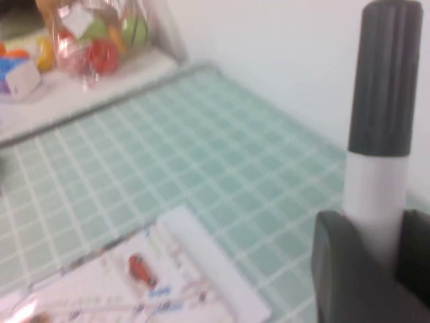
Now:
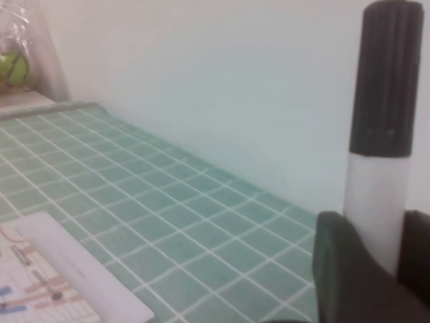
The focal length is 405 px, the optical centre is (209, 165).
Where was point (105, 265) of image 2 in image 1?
[234, 260]
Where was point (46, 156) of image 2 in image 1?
[177, 139]
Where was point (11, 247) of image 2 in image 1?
[166, 248]
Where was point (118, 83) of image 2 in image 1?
[229, 48]
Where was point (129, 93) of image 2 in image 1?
[240, 59]
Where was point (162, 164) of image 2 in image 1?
[275, 142]
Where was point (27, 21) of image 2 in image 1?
out of view
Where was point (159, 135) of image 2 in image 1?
[271, 102]
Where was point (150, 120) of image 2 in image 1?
[262, 87]
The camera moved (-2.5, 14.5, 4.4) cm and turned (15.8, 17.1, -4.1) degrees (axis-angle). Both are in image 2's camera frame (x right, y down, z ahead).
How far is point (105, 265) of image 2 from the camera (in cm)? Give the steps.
In image 1: (234, 260)
Lens distortion: small
With the camera's turn undone = (234, 260) rotated by (-15.8, -17.1, 4.1) degrees = (94, 393)
Shift in y = 393 - 265 = 128 px
Pixels from centre = 393 - 165 = 228 px
Depth = (focal length · move down - pixels from centre · move ahead) / shift = (405 · 14.5 - 228 · 4.4) / 128 = (5872.5 - 1003.2) / 128 = 4869.3 / 128 = 38.0 cm
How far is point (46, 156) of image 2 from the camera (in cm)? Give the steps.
In image 1: (177, 139)
Lens distortion: small
With the camera's turn undone = (177, 139) rotated by (-15.8, -17.1, 4.1) degrees = (44, 248)
Shift in y = 248 - 156 = 92 px
Pixels from centre = 248 - 165 = 83 px
Depth = (focal length · move down - pixels from centre · move ahead) / shift = (405 · 14.5 - 83 · 4.4) / 92 = (5872.5 - 365.2) / 92 = 5507.3 / 92 = 59.9 cm
